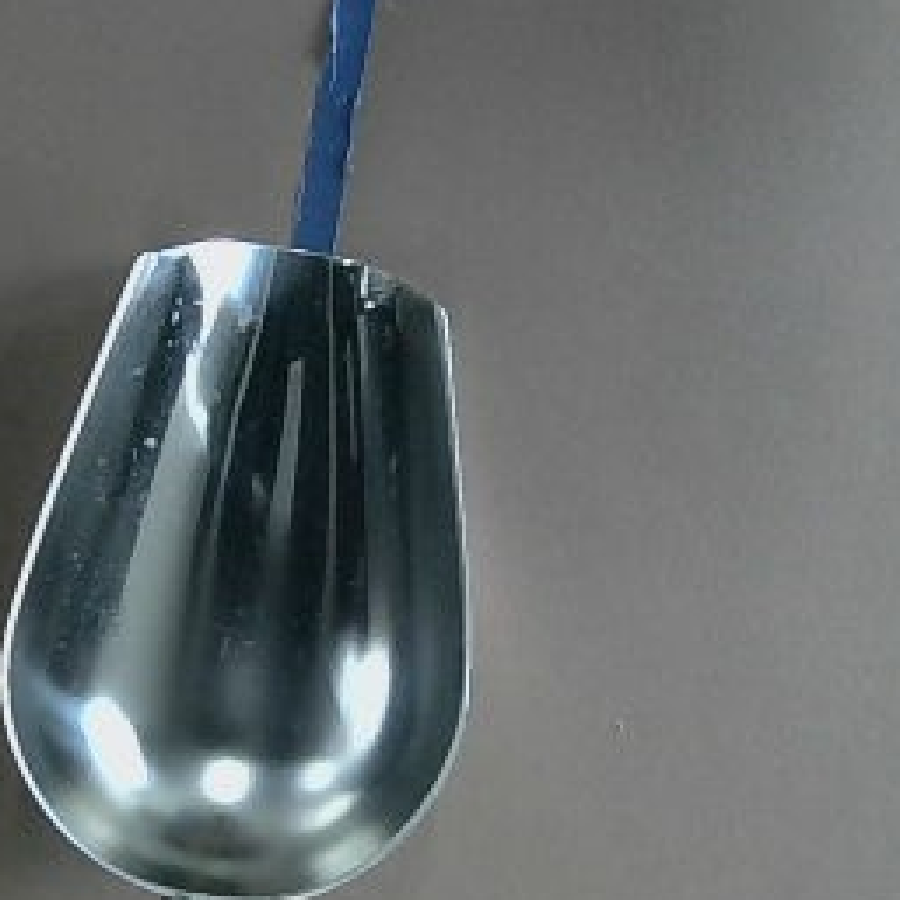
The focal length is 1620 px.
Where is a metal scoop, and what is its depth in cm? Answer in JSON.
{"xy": [236, 632], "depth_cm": 35.0}
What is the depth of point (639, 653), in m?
0.383
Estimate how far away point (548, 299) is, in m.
0.380
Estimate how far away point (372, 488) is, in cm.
35.4
